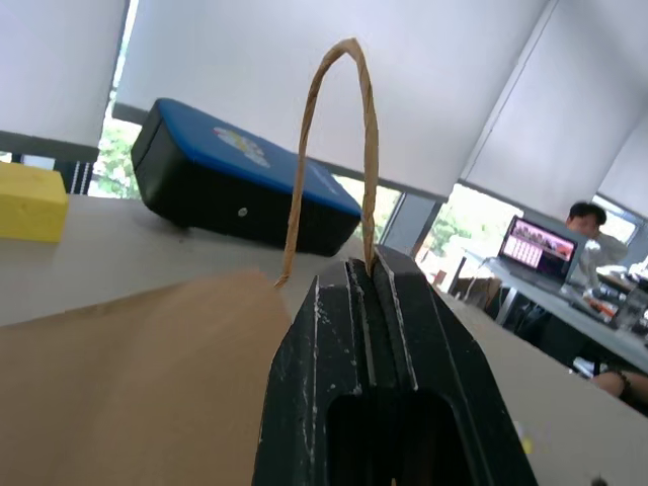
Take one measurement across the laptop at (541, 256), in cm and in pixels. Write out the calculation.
Real size ~ 27.3 cm
Edge pixels: (504, 240), (571, 270)
Size in the image = sqrt((571 - 504)**2 + (270 - 240)**2) = 73 px
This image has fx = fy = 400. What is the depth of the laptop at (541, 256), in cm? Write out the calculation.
Distance = focal length * real size / size in the image = 400 * 27.3 / 73 = 149.6 cm
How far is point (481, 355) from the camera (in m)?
0.06
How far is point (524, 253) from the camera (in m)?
1.57
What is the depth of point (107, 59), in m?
0.61
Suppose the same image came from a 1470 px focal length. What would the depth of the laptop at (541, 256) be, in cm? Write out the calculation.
Distance = focal length * real size / size in the image = 1470 * 27.3 / 73 = 549.7 cm
